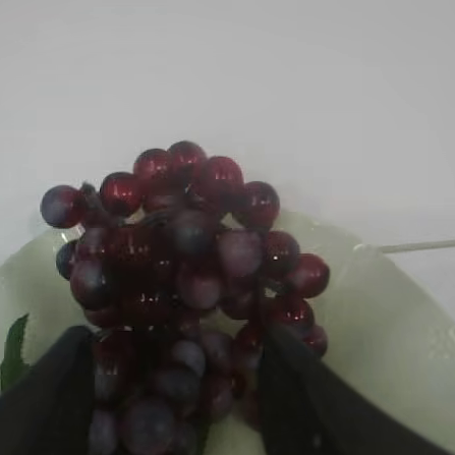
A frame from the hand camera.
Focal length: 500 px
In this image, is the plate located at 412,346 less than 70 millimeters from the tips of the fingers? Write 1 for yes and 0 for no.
0

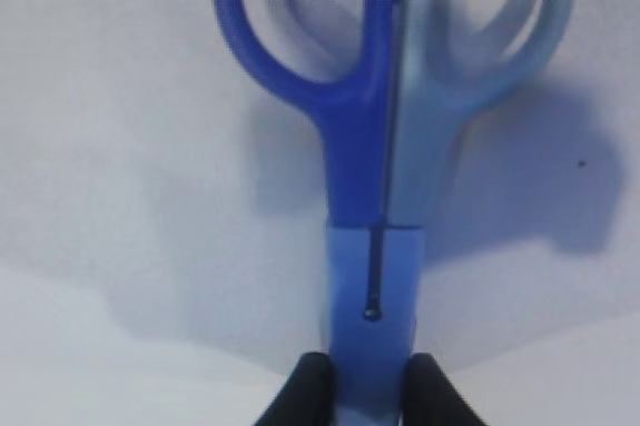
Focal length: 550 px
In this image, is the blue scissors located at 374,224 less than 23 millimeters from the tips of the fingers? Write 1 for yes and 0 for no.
0

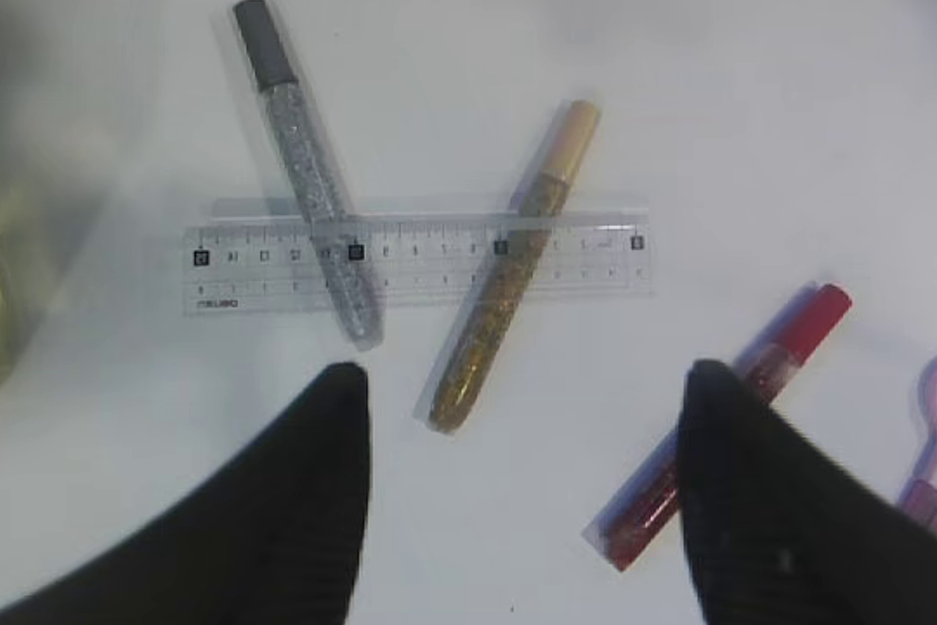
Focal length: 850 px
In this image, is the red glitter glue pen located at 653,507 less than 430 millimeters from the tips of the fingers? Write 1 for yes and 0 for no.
1

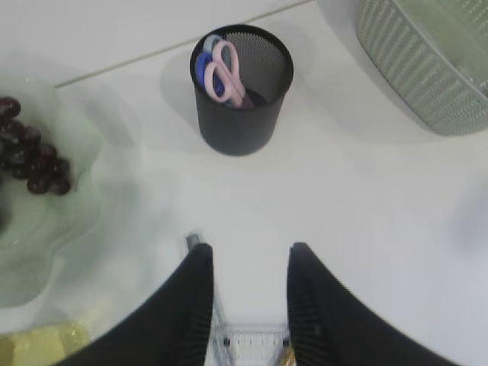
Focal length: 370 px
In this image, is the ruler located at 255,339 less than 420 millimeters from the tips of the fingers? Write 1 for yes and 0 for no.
1

